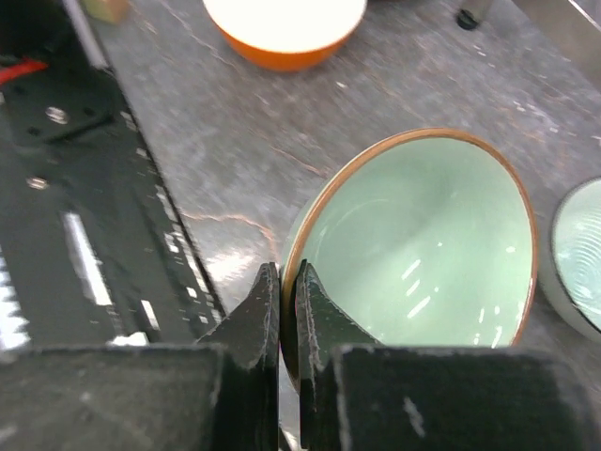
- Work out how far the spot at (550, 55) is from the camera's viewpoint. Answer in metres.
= 0.360
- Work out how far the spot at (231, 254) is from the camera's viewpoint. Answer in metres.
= 0.282
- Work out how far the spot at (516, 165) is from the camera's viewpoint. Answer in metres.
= 0.320
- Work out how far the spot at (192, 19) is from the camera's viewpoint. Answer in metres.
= 0.346
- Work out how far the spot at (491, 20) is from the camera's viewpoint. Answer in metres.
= 0.370
